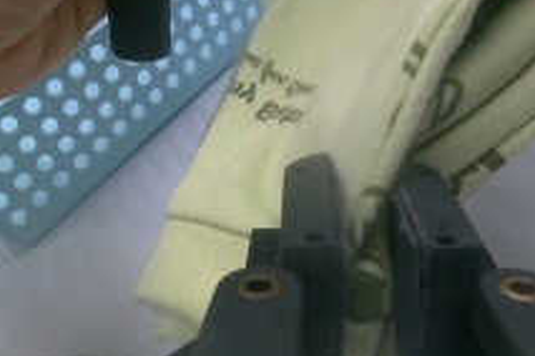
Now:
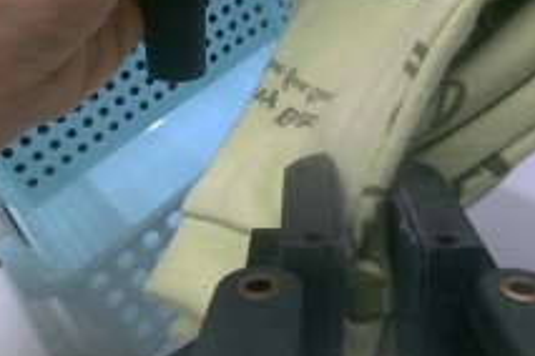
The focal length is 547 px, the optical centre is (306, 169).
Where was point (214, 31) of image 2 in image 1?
out of view
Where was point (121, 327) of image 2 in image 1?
out of view
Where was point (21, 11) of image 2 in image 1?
moved
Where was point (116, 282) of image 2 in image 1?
out of view
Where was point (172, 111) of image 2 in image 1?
hidden
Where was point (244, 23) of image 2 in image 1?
out of view
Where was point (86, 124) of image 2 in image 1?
out of view
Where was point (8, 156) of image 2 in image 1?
out of view
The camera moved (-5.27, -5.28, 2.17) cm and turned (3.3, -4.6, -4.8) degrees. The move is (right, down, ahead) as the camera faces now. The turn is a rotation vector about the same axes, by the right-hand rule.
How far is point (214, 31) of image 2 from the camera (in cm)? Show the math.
Match in image 1: out of view, so can't triangulate
Estimated depth: about 47.2 cm
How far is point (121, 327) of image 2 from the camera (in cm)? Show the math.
Match in image 1: out of view, so can't triangulate
Estimated depth: about 27.4 cm
